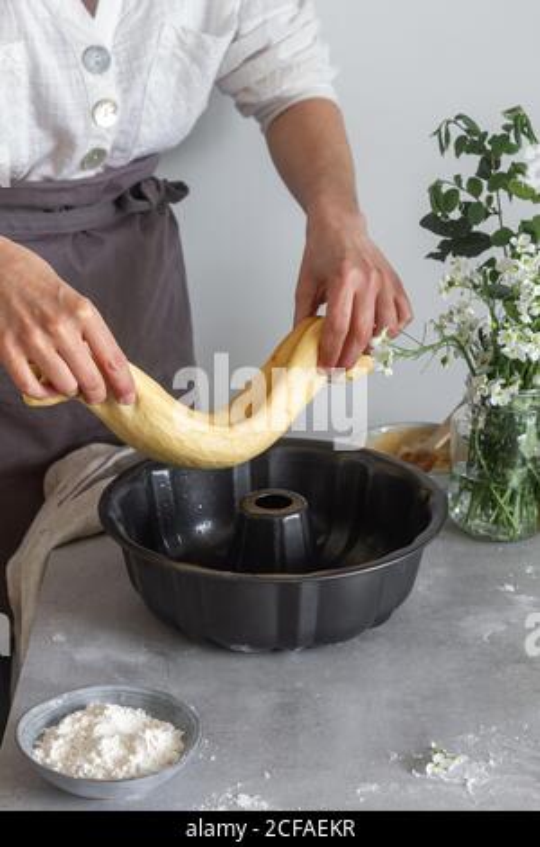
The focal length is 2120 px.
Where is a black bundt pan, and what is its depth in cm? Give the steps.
Location: (225, 536)
Endpoints: (125, 550), (434, 536)
Size in the image = √((434 - 125)² + (550 - 536)²) = 309 px
Physical size ≈ 23.3 cm
Depth = focal length · physical size / size in the image = 2120 · 23.3 / 309 = 159.9 cm
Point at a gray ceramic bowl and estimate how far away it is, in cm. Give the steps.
Location: (116, 698)
Endpoints: (17, 741), (198, 730)
Size in the image = √((198 - 17)² + (741 - 730)²) = 181 px
Physical size ≈ 12.0 cm
Depth = focal length · physical size / size in the image = 2120 · 12.0 / 181 = 140.6 cm
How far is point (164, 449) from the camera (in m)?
1.497
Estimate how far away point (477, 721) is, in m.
1.434
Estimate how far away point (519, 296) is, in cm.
160.2
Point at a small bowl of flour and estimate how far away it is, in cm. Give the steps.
Location: (108, 741)
Endpoints: (18, 745), (198, 736)
Size in the image = √((198 - 18)² + (745 - 736)²) = 180 px
Physical size ≈ 11.6 cm
Depth = focal length · physical size / size in the image = 2120 · 11.6 / 180 = 136.6 cm
